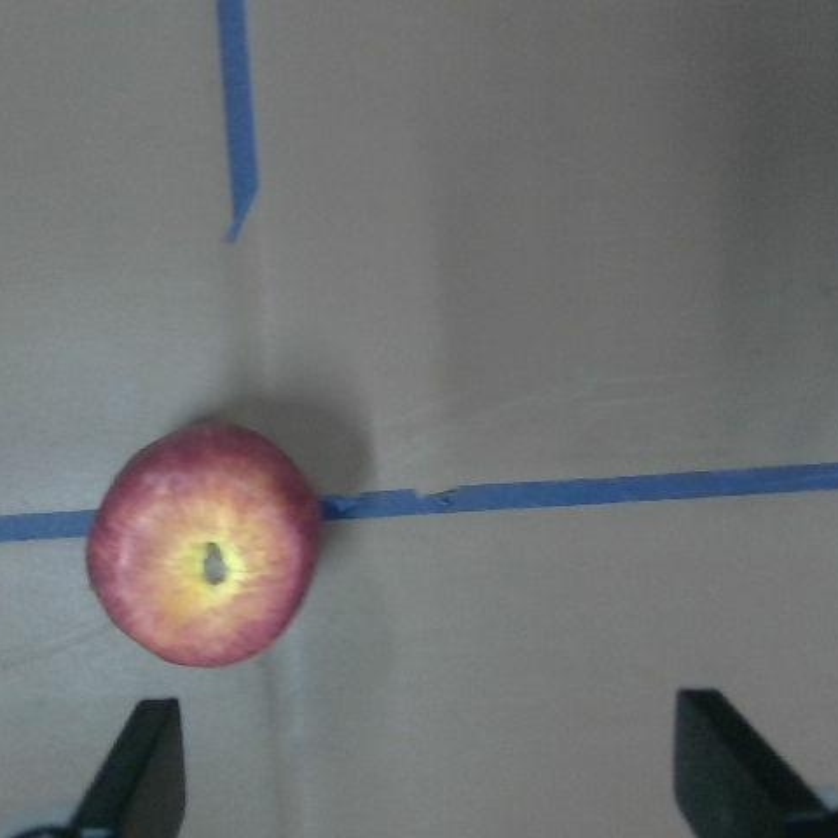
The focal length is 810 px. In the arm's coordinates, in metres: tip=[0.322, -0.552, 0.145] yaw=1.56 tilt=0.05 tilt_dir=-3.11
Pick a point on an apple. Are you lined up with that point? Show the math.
Apple: pixel (206, 528)
Spot straight below the gripper: (397, 550)
Error right in the image ≈ -0.058 m
Error up in the image ≈ 0.021 m
Image right, in the arm's axes = (cos(yaw), sin(yaw)) = (cos(1.56), sin(1.56)) = (0.011, 1.000)
Image up, in the arm's axes = (-sin(yaw), cos(yaw)) = (-1.000, 0.011)
Move = error right × image right + error up × image up = -0.058 × (0.011, 1.000) + 0.021 × (-1.000, 0.011) = (-0.022, -0.058) m
Goal = tip + move = (0.322, -0.552) + (-0.022, -0.058) = (0.300, -0.610) m
Length of the move = √((-0.022)² + (-0.058)²) = 0.062 m
Lined up (within 0.02 m)? 0.062 ≥ 0.02, so no
